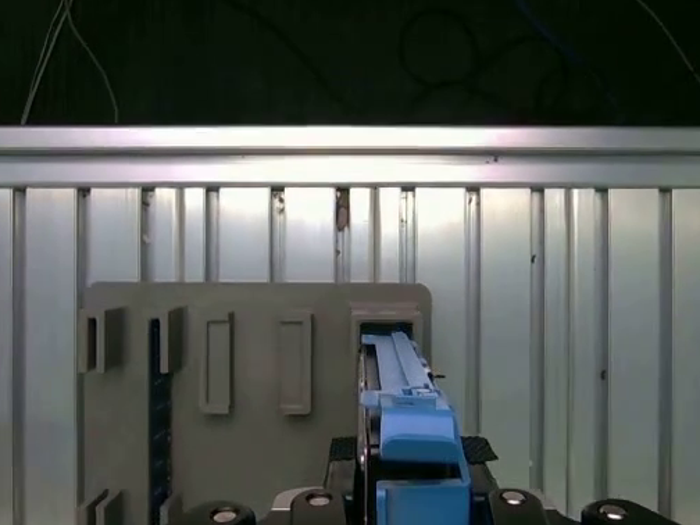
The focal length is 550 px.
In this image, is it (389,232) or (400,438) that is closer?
(400,438)

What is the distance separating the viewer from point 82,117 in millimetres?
1193

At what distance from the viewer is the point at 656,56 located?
114.3cm

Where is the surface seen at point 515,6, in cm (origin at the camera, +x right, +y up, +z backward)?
(35.6, 54.9, -115.0)

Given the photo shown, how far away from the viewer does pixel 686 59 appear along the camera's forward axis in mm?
1142

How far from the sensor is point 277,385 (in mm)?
331

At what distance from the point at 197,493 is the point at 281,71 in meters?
1.00

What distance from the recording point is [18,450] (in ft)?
1.14

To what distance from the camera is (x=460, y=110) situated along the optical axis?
116.1 cm

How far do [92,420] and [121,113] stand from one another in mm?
1005

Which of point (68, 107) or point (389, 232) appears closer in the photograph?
point (389, 232)

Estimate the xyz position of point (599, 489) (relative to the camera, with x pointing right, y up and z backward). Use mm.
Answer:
(154, -140, -335)

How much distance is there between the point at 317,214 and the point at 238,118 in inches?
35.91

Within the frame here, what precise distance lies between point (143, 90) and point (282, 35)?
0.32 meters

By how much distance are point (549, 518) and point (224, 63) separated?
3.966 ft

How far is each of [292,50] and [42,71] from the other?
0.54 m

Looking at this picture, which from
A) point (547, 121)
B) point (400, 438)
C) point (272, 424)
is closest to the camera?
point (400, 438)

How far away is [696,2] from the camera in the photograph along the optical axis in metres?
1.14

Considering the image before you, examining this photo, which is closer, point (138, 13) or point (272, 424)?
point (272, 424)

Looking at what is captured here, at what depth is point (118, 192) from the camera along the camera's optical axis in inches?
13.46

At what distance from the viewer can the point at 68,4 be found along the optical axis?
1.19m

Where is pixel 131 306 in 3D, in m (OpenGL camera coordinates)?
(-0.130, -0.026, -0.334)

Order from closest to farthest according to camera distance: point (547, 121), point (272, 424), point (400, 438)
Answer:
point (400, 438), point (272, 424), point (547, 121)
